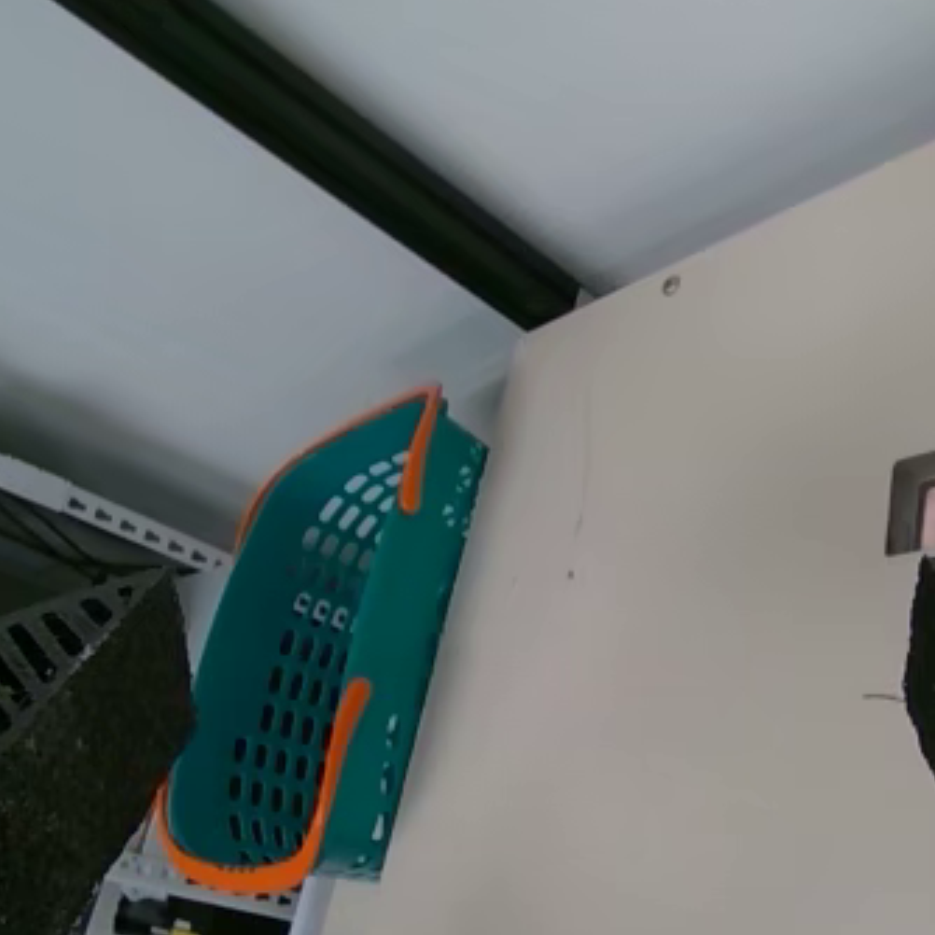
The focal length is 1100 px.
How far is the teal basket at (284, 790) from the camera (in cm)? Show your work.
Actual span ≈ 38.6 cm
Edge pixels: (253, 895), (393, 405)
Span in pixels = √((393 - 253)² + (895 - 405)²) = 510 px
Distance = focal length × actual span / span in pixels = 1100 × 38.6 / 510 = 83.3 cm
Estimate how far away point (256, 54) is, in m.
0.673
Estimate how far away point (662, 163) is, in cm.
71.7
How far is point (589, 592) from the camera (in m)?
0.669
